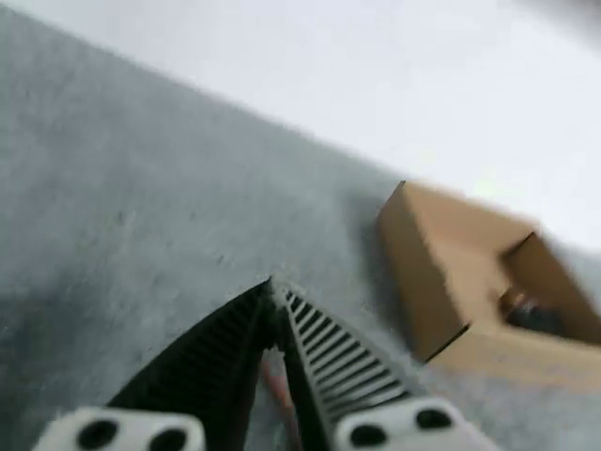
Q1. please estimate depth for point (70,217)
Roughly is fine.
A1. 24 cm

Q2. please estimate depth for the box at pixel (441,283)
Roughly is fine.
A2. 27 cm

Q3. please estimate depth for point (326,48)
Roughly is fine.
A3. 40 cm

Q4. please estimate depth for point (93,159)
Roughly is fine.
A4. 29 cm

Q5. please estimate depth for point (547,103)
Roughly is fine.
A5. 43 cm

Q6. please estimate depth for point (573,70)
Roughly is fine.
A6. 41 cm

